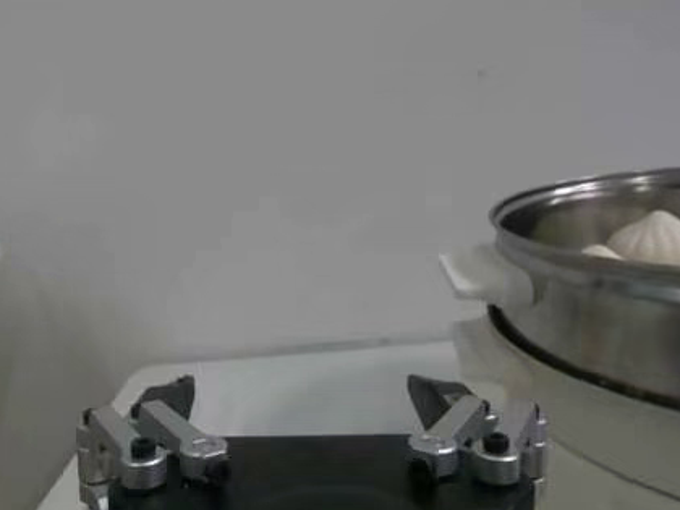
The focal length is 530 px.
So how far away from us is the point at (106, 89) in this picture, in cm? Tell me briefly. About 62.0cm from the camera.
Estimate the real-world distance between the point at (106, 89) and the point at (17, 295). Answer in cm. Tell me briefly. It's about 31.0cm.
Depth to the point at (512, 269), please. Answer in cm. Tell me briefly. Its depth is about 34.9cm.
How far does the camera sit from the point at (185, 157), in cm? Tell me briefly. The camera is 64.5cm from the point at (185, 157).
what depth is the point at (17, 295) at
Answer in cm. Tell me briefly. The camera is 68.3cm from the point at (17, 295).
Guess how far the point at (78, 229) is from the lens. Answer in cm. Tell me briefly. Estimated at 66.4cm.
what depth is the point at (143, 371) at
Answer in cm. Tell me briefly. Roughly 68.9cm.
